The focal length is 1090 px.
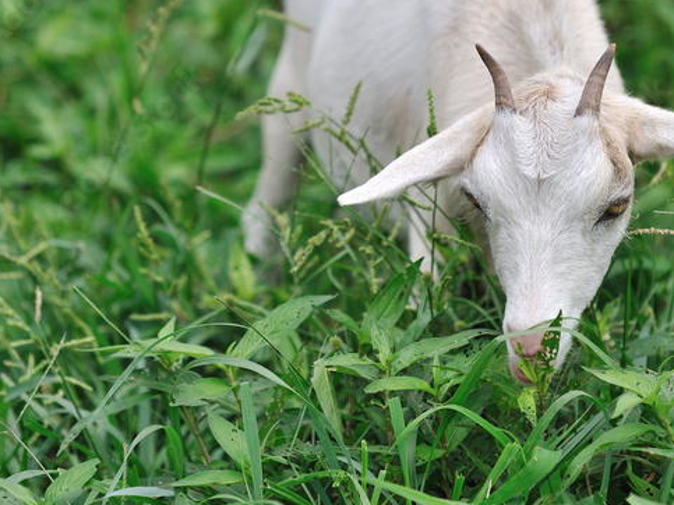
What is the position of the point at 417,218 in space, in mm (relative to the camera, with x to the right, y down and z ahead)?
(285, -120, 3809)

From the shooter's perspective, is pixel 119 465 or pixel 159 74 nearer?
pixel 119 465

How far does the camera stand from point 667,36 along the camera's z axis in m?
5.28

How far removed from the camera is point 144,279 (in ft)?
13.6

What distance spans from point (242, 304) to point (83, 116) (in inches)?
90.0

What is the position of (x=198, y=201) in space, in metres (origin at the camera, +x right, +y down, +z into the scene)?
(-0.61, -0.23, 4.88)

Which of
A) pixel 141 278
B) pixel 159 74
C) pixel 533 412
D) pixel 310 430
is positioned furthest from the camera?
pixel 159 74

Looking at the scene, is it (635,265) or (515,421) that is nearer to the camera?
(515,421)

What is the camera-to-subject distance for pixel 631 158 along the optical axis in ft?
10.4

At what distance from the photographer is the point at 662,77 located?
5.21 meters

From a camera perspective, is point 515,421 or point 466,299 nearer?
point 515,421

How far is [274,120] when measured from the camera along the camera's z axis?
185 inches

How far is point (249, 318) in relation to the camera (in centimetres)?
363

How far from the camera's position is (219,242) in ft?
15.9

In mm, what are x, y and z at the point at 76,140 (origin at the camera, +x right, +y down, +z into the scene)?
(-1278, -556, 5475)

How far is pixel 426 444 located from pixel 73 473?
0.93m

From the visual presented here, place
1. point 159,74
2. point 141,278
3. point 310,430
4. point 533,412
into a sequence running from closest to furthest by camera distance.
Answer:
1. point 533,412
2. point 310,430
3. point 141,278
4. point 159,74

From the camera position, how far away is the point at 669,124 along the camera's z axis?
10.1 ft

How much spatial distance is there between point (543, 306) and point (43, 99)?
3.66m

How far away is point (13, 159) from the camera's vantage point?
5.71 meters

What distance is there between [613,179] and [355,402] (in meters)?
0.99

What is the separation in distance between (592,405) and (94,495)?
54.1 inches

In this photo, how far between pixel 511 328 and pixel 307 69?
214 cm
